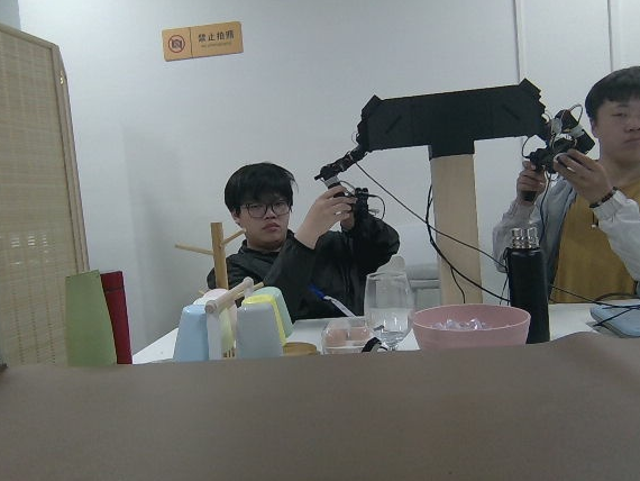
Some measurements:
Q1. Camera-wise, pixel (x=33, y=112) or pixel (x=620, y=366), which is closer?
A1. Pixel (x=620, y=366)

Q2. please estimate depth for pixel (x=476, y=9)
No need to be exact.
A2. Roughly 2.5 m

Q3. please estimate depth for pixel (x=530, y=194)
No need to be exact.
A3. Roughly 1.3 m

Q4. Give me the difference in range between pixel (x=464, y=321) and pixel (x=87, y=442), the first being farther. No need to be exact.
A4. Roughly 0.5 m

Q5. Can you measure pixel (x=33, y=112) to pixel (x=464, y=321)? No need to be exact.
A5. Roughly 1.5 m

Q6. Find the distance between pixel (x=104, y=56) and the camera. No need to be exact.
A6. Roughly 2.6 m

